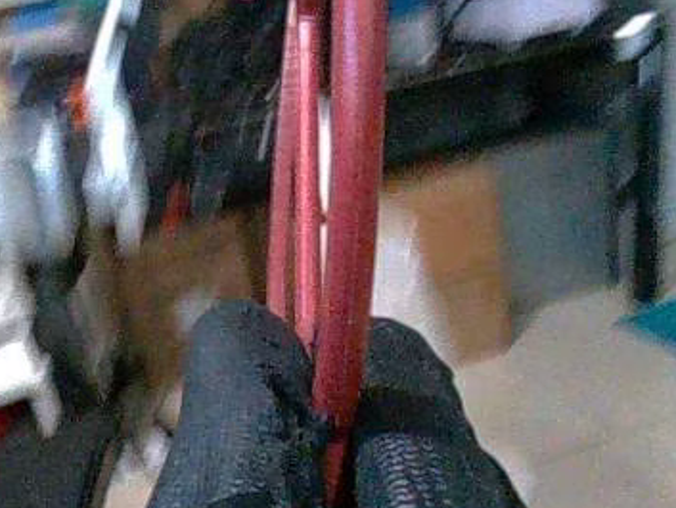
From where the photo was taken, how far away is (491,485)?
0.068m

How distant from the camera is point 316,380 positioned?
7.1cm

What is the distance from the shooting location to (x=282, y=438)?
0.212 ft

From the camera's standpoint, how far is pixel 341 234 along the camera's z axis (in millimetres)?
67

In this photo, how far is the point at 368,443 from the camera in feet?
0.227

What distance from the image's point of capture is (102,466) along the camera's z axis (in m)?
1.003

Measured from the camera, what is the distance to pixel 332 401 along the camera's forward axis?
0.231 ft
